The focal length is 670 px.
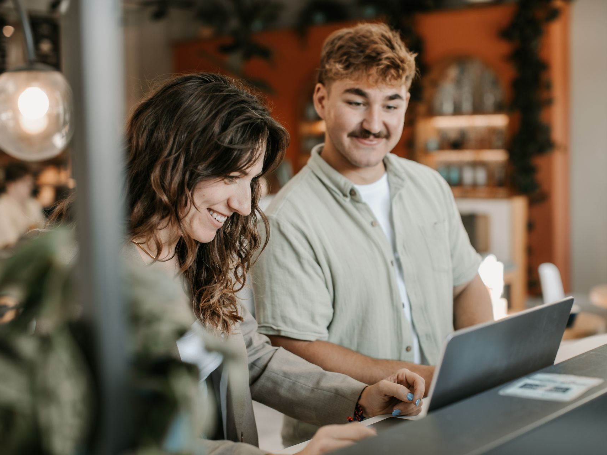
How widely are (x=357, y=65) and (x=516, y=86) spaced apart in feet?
18.0

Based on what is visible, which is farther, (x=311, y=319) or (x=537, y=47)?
(x=537, y=47)

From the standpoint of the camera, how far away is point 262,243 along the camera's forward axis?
196cm

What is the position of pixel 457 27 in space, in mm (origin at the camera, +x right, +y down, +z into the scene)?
(1688, -2195, 7373)

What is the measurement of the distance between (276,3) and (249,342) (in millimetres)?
7720

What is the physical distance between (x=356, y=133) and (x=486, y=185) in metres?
5.72

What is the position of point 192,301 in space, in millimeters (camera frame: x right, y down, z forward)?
(-279, 185, 1677)

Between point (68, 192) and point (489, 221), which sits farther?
point (489, 221)

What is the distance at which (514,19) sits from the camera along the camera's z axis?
22.8ft

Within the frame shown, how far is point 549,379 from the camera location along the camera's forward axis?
1.10 metres

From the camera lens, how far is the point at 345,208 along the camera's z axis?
2.05 m

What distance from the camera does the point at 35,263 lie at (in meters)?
0.59

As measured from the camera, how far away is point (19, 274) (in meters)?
0.60

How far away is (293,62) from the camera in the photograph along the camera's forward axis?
28.1 feet

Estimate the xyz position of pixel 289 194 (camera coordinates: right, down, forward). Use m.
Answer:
(-0.04, -0.10, 2.02)

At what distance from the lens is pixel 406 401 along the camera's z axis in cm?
146

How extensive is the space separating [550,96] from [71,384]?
7.09m

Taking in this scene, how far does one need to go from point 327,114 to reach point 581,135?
606 cm

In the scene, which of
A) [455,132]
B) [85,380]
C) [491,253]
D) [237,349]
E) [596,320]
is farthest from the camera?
[455,132]

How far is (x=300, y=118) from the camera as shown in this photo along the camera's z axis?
8672 mm

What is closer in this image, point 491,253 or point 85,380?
point 85,380

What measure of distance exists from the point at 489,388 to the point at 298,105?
25.7 ft

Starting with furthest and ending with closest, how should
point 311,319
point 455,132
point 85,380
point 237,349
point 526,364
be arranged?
1. point 455,132
2. point 311,319
3. point 237,349
4. point 526,364
5. point 85,380
